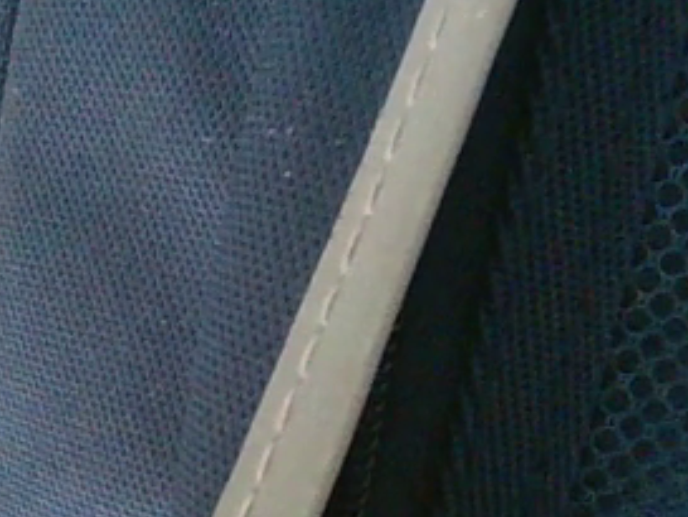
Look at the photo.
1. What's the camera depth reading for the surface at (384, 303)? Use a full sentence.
Seen from the camera, the surface at (384, 303) lies at a depth of 70 mm.
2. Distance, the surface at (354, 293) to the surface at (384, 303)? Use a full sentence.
The segment joining the surface at (354, 293) and the surface at (384, 303) has a length of 2 mm.
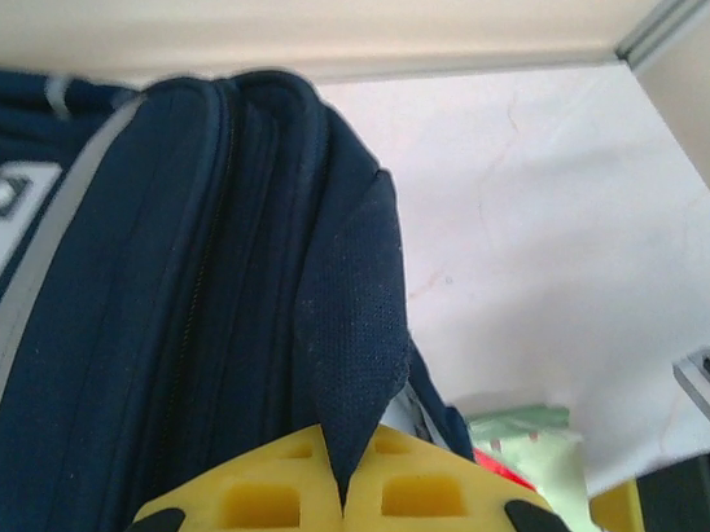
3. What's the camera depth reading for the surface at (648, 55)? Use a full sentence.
Seen from the camera, the surface at (648, 55) lies at a depth of 707 mm.
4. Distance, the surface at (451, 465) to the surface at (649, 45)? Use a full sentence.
The segment joining the surface at (451, 465) and the surface at (649, 45) has a length of 803 mm.
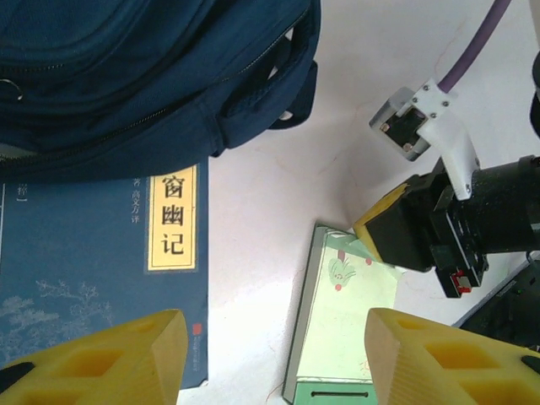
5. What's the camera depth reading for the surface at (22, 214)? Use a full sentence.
Seen from the camera, the surface at (22, 214) lies at a depth of 184 mm.
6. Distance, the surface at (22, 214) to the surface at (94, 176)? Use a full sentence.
The segment joining the surface at (22, 214) and the surface at (94, 176) has a length of 45 mm.
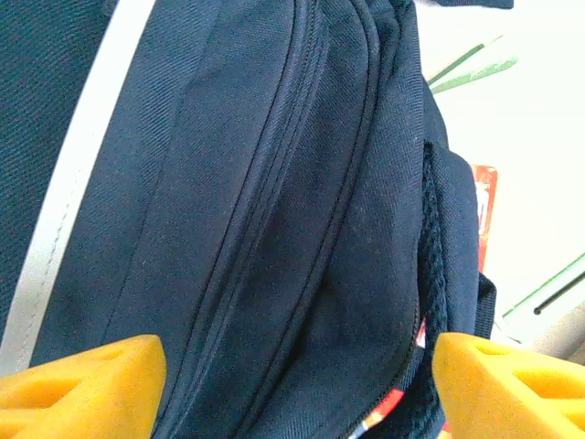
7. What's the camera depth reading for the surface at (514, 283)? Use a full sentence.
Seen from the camera, the surface at (514, 283) lies at a depth of 197 mm.
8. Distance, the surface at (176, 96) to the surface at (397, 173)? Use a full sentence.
The segment joining the surface at (176, 96) and the surface at (397, 173) has a length of 76 mm.
